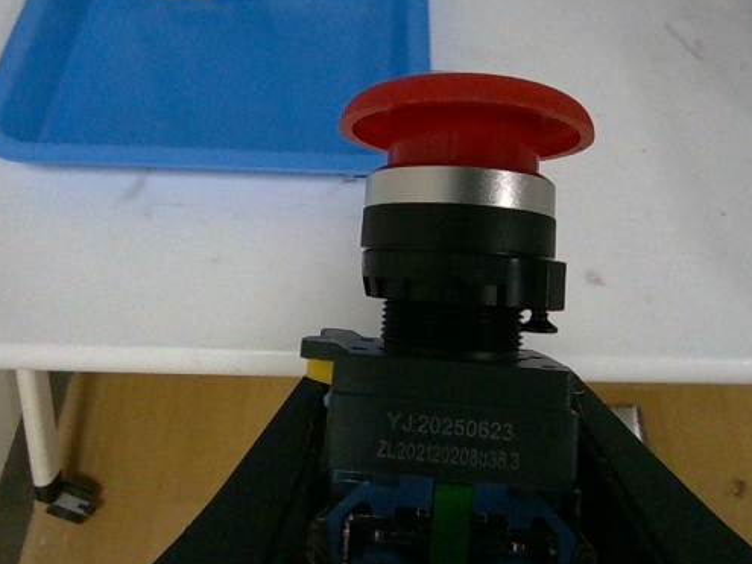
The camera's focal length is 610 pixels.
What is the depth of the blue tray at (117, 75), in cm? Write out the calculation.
True size ≈ 26.2 cm
Edges: (18, 19), (427, 19)
Size in pixels = 427 - 18 = 409 px
Distance from the camera = focal length * true size / size in pixels = 610 * 26.2 / 409 = 39.1 cm
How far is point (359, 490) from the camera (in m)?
0.07
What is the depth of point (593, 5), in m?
0.45
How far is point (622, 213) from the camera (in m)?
0.36
